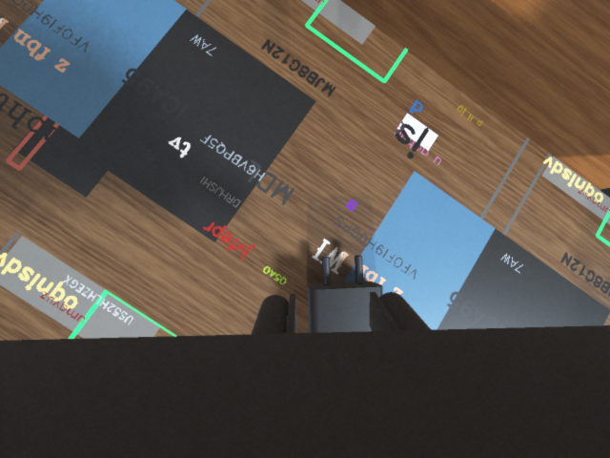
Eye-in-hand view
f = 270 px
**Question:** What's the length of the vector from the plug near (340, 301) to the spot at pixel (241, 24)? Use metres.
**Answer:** I get 0.178 metres.

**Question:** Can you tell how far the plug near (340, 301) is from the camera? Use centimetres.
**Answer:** 13.9 centimetres or so.

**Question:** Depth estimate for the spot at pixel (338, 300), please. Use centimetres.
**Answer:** Its depth is about 13.9 centimetres.

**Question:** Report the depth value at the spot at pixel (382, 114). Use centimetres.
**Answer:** Looks like 17.1 centimetres.

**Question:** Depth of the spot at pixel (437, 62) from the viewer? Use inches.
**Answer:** 14.3 inches, roughly.

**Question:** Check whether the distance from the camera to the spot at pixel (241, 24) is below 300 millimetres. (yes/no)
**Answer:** yes

